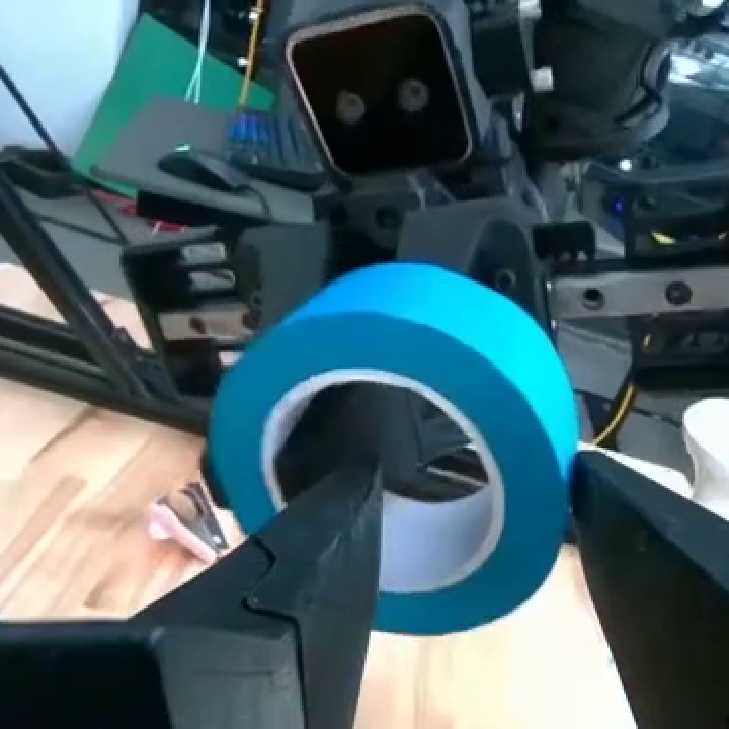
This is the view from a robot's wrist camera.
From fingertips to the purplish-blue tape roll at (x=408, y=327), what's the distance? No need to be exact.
3 cm
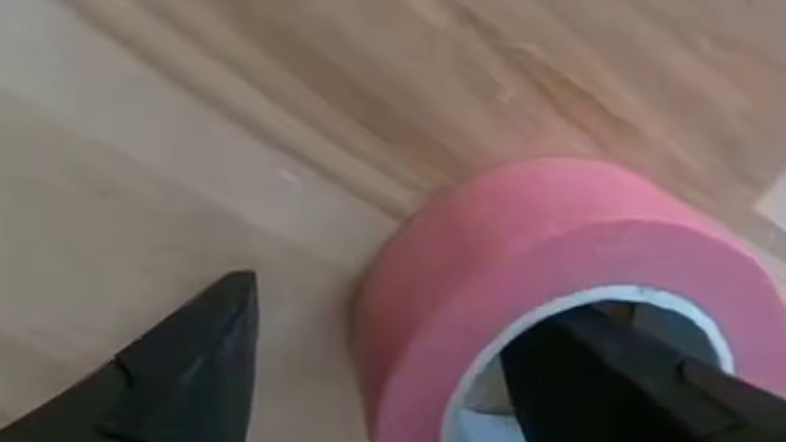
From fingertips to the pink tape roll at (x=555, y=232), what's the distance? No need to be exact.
3 cm
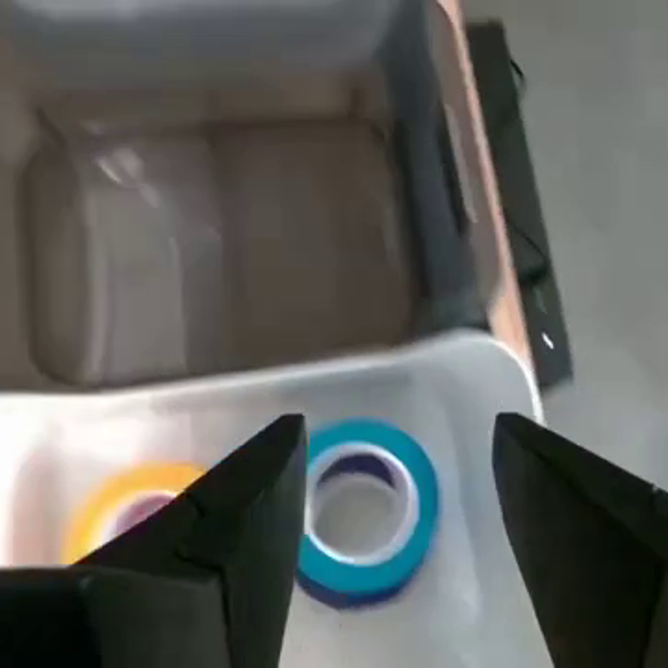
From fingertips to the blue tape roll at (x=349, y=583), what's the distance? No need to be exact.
12 cm
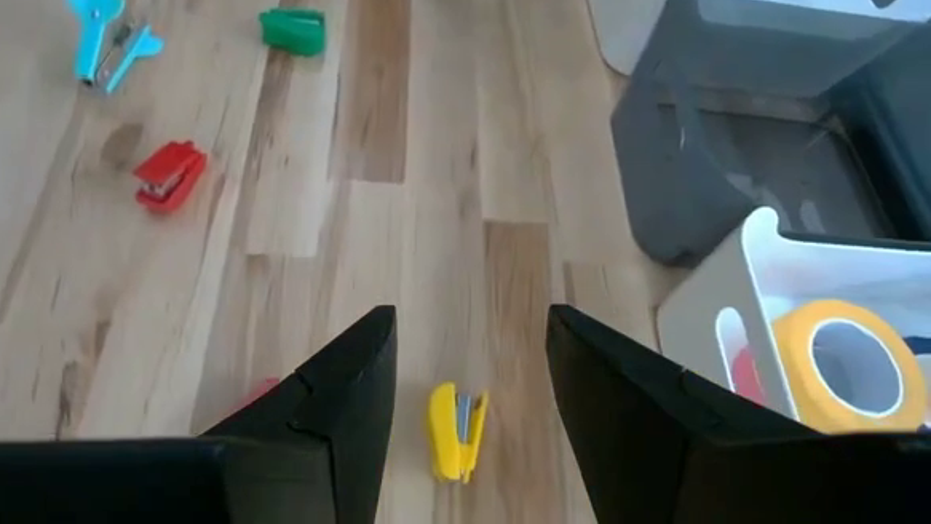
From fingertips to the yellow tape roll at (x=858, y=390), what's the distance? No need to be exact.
21 cm
